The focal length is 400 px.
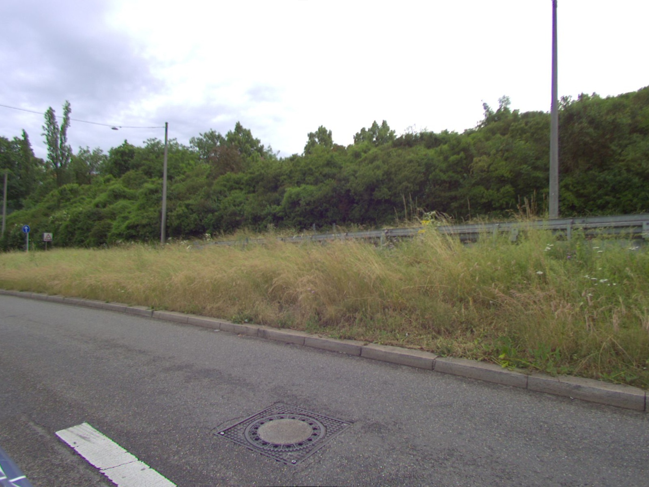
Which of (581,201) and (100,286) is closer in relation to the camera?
(100,286)

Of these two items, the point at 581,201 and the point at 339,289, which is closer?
the point at 339,289

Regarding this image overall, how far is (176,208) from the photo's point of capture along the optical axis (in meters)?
35.4

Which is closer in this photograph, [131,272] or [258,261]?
[258,261]

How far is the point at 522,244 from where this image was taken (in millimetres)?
6864

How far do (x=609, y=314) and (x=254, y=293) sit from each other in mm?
5954

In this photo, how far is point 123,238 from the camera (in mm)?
39868

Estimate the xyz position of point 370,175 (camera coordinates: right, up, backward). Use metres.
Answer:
(2.91, 4.14, -25.64)

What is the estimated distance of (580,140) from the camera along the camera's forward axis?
19.5 metres

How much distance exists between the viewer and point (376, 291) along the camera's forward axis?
240 inches

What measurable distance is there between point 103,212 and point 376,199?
32.8 m

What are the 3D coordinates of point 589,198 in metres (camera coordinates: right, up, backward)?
(12.77, 2.10, -20.15)

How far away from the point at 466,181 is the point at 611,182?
665cm

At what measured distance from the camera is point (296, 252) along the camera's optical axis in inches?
375

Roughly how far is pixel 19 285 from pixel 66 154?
201 ft

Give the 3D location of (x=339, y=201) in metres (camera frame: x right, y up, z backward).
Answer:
(1.06, 2.93, -28.71)

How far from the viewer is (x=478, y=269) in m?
6.39

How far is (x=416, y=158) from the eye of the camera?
28.1m

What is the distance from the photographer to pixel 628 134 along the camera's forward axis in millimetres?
19500

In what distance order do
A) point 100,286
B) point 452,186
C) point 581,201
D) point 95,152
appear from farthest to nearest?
point 95,152
point 452,186
point 581,201
point 100,286

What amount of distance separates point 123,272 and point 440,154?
23.2 meters

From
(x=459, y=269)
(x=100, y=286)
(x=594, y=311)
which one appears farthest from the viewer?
(x=100, y=286)

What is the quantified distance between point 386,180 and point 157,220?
78.6ft
